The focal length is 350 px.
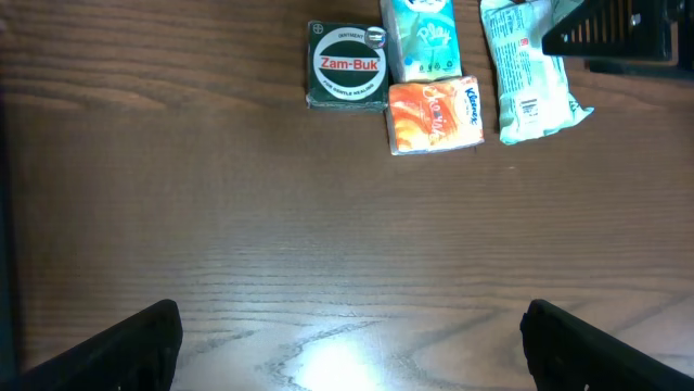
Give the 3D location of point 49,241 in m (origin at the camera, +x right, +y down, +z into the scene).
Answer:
(-0.232, 0.035, 0.268)

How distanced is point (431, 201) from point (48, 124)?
0.309 m

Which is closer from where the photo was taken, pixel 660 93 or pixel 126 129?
pixel 126 129

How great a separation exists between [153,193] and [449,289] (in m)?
0.260

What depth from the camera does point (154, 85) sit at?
27.5 cm

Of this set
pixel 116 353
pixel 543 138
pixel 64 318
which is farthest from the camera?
pixel 543 138

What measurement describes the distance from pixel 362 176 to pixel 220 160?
0.382 ft

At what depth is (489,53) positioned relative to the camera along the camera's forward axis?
309mm

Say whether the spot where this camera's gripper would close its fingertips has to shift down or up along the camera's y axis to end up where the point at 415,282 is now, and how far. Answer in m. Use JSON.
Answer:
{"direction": "down", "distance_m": 0.042}

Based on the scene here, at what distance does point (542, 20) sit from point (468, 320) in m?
0.258

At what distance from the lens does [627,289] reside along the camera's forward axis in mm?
333

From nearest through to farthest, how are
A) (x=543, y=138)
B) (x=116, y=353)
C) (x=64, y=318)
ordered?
1. (x=116, y=353)
2. (x=64, y=318)
3. (x=543, y=138)

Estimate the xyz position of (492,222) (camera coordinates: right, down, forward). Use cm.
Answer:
(12.7, 2.3, 31.4)

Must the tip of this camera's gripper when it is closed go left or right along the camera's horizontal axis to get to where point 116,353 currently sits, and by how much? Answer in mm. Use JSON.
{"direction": "left", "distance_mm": 47}

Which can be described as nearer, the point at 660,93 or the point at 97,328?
the point at 97,328

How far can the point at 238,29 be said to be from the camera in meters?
0.282

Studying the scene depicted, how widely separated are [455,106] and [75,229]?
1.021 ft

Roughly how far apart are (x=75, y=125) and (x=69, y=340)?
0.167 meters

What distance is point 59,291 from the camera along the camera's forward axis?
0.270m

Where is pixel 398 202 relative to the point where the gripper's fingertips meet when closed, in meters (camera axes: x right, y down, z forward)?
(0.042, -0.028, 0.207)

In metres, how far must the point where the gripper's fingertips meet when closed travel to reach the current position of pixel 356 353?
0.230

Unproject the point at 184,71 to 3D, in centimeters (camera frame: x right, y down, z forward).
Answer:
(-13.1, -9.9, 27.7)

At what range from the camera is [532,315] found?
0.088 metres

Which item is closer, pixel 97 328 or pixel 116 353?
pixel 116 353

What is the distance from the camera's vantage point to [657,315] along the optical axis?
338 mm

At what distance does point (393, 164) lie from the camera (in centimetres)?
30.1

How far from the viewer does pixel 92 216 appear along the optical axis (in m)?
0.272
